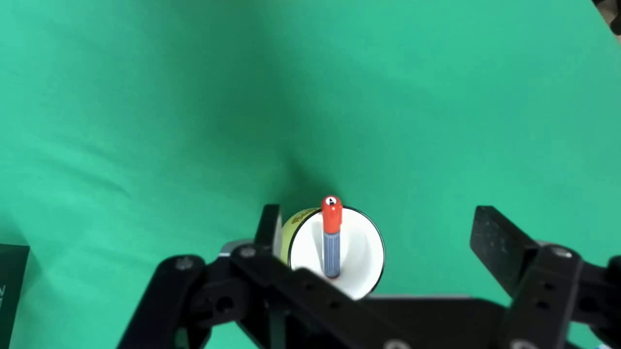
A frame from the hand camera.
What distance separates the spot at pixel (485, 321) from the camera in centimetres? Leave out the unit. 8.7
Say the depth of the marker at (332, 240). (Unit: centimetres) Leave out the unit. 32.5
depth check: the spot at pixel (105, 197) vs the spot at pixel (420, 94), which is farther spot at pixel (420, 94)
What distance is the spot at pixel (508, 77) from the camera at in centimetres? Leave out the unit. 50.1
how far away is the spot at pixel (306, 152) from the camera in this shot
(Unit: centimetres) Leave out the unit. 41.1
distance from camera to the spot at pixel (526, 166) in centimetres? Leave out the unit. 50.0
Can you tell how far the spot at pixel (591, 27) is from the camera in centimetres? Leave out the unit. 55.2
